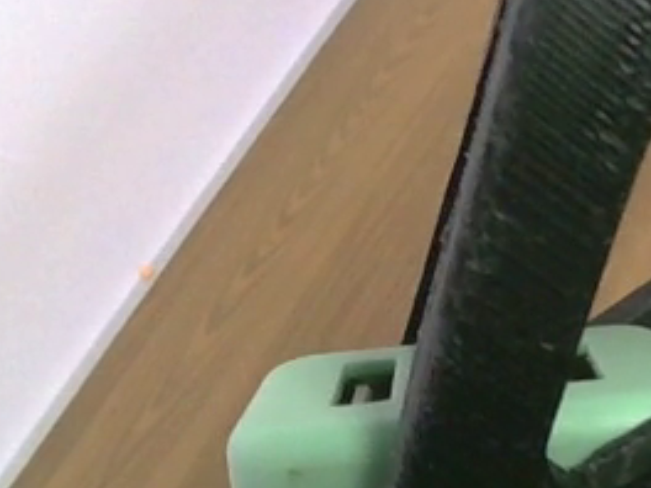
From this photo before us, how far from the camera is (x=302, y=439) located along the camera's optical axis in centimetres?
7.7

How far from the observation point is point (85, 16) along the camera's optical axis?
1.729 feet

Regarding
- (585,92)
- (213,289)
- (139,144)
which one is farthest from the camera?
(139,144)

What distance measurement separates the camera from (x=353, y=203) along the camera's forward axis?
50.4 cm

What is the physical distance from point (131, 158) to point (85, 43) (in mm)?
67

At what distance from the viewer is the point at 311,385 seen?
86 mm

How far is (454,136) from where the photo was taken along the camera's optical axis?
49.3 cm

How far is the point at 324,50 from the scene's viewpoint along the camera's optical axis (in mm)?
595

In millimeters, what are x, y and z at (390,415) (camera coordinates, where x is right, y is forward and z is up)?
(5, 76, -14)

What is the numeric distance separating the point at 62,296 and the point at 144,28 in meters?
0.151

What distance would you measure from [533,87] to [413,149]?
448 mm

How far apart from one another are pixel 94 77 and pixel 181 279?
0.374ft

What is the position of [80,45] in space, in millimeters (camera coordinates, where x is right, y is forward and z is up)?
(-123, 529, 101)

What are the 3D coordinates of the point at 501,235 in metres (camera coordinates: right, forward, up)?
(0.011, 0.062, 0.001)

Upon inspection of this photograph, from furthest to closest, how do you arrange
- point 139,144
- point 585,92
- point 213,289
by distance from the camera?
point 139,144, point 213,289, point 585,92

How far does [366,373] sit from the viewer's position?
0.288 feet

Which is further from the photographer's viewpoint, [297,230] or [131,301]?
[131,301]

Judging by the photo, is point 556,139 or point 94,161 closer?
point 556,139

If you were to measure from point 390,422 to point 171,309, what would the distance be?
1.517 feet

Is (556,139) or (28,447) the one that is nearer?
(556,139)

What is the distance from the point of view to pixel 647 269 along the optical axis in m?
0.388

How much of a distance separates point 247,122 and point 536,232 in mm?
558

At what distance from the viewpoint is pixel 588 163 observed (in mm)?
59
